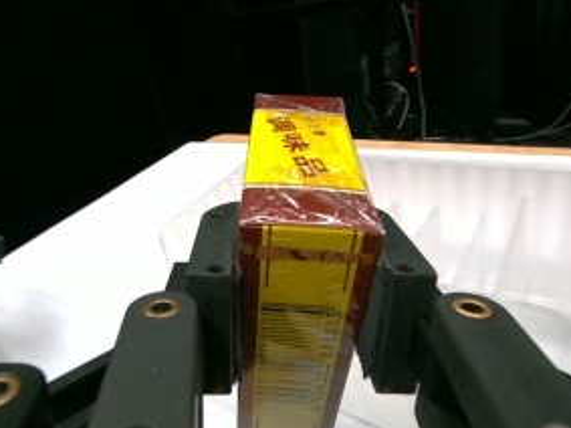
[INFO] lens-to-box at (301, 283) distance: 0.081 meters
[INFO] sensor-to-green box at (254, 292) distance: green box not visible
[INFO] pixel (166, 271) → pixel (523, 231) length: 0.284 meters
